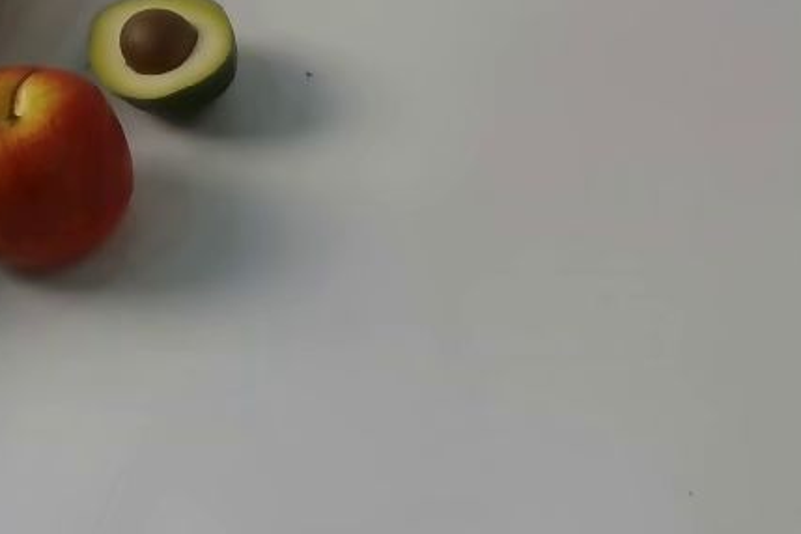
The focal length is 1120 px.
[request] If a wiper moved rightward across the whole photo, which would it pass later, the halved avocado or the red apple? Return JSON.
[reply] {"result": "the halved avocado"}
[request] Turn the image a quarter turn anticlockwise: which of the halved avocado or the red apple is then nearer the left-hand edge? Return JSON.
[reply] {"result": "the halved avocado"}
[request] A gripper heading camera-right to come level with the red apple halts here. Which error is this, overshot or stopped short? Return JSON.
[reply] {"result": "overshot"}
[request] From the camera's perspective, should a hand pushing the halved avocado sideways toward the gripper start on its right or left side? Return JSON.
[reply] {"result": "left"}
